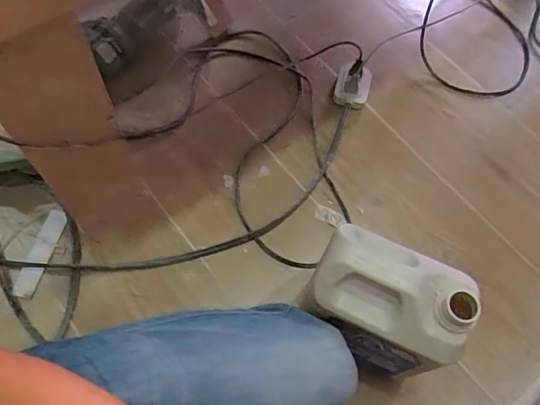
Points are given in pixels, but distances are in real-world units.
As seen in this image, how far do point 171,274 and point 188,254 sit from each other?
41 millimetres

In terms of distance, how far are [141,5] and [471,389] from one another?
2.677 feet

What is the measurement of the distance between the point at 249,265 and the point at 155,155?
0.807ft

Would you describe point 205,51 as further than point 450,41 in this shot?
No

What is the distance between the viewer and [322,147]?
2.785 feet

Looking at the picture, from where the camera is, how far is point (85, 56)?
0.461m

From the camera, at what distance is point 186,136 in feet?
2.770

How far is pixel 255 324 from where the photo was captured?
501 mm

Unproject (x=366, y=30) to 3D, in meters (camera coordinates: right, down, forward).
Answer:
(0.218, -0.390, 1.110)

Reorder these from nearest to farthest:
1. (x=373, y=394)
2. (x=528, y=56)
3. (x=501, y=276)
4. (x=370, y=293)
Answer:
(x=370, y=293) < (x=373, y=394) < (x=501, y=276) < (x=528, y=56)

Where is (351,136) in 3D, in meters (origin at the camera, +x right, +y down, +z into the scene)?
(0.145, -0.117, 0.871)

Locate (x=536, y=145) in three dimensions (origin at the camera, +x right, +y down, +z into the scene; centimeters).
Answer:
(50.8, -10.9, 93.5)

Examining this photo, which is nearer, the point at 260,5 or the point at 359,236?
the point at 359,236

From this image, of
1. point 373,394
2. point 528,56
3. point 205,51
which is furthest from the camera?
point 528,56

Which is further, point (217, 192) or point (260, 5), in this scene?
point (260, 5)

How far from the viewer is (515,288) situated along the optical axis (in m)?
0.760

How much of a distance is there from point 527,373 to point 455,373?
10.6cm

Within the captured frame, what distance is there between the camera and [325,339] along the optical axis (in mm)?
517

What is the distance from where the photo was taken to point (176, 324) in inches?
18.78

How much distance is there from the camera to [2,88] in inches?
16.60

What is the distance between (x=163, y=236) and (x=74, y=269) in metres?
0.138

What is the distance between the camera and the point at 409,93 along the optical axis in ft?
3.051

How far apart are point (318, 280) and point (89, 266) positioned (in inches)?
14.81
